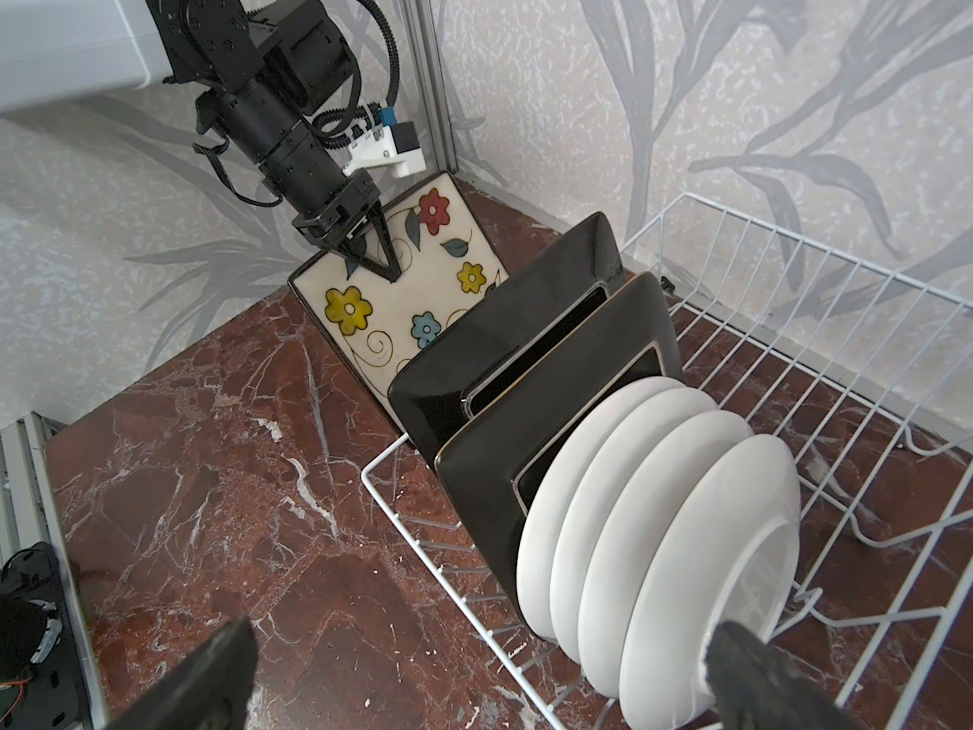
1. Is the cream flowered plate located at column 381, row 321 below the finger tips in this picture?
No.
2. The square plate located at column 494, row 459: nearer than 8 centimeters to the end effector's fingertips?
No.
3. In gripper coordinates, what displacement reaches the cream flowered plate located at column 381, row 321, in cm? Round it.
left: 10 / down: 8 / forward: 41
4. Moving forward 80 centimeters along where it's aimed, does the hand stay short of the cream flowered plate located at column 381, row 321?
No.
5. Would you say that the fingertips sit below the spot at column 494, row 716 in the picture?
No.
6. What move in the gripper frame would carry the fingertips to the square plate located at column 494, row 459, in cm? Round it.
right: 1 / down: 7 / forward: 15
